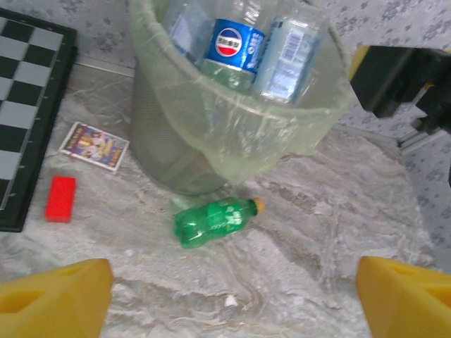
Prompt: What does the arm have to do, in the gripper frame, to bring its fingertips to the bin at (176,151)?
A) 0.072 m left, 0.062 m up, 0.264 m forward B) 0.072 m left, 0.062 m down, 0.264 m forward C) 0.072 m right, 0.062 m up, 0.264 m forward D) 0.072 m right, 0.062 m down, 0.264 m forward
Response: B

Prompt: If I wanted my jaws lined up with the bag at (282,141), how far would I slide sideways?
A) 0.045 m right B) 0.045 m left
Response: A

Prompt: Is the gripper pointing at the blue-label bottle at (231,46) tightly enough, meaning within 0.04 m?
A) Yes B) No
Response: B

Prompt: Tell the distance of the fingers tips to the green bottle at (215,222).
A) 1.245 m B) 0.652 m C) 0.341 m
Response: C

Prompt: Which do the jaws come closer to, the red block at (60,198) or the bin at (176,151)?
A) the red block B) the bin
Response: B

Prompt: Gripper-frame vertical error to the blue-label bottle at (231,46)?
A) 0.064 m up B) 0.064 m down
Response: A

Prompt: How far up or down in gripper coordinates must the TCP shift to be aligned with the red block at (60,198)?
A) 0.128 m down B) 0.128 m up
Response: A

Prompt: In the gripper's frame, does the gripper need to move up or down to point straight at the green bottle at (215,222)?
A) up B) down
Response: B

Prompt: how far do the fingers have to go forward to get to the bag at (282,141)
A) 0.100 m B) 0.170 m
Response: B

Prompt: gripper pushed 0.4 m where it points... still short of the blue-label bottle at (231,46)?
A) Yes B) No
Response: B

